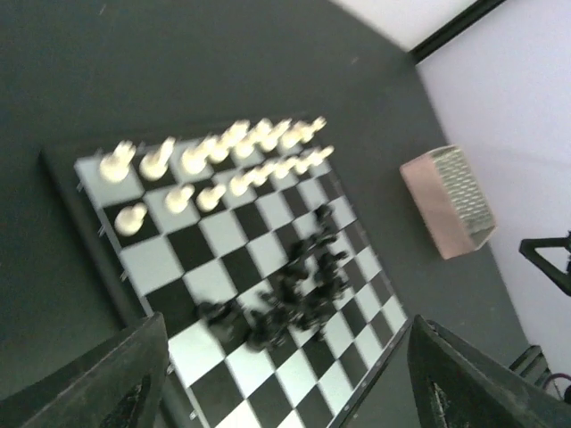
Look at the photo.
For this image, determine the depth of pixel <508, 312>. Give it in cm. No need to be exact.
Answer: Depth: 66 centimeters.
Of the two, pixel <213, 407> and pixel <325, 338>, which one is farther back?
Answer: Pixel <325, 338> lies farther out.
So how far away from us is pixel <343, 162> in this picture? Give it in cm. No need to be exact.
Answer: Around 46 centimeters.
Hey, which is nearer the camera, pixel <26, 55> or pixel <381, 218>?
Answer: Should be pixel <26, 55>.
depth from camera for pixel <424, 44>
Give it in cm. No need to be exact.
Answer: Its depth is about 87 centimeters.
